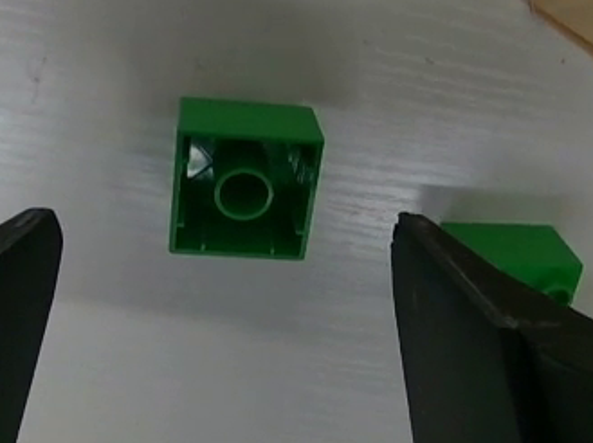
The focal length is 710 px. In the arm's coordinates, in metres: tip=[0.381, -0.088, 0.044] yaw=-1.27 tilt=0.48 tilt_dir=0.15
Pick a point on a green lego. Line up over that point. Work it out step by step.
Green lego: at (247, 162)
Spot straight below the gripper: (210, 203)
Error right in the image ≈ 0.009 m
Error up in the image ≈ 0.011 m
Image right, in the arm's axes = (cos(yaw), sin(yaw)) = (cos(-1.27), sin(-1.27)) = (0.296, -0.955)
Image up, in the arm's axes = (-sin(yaw), cos(yaw)) = (0.955, 0.296)
Move = error right · image right + error up · image up = 0.009 · (0.296, -0.955) + 0.011 · (0.955, 0.296) = (0.013, -0.005) m
Target = tip + move = (0.381, -0.088) + (0.013, -0.005) = (0.394, -0.093) m
Distance to move = √(0.013² + (-0.005)²) = 0.014 m
Lined up before the move (within 0.02 m)? 0.014 < 0.02, so yes
